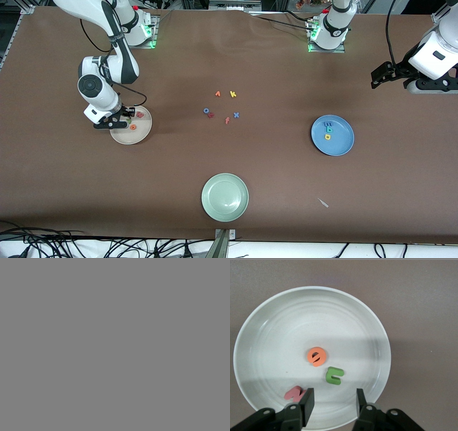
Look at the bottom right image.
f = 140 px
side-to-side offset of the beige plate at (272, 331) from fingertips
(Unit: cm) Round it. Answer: left 8
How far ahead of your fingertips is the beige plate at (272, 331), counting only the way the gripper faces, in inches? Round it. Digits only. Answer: 1
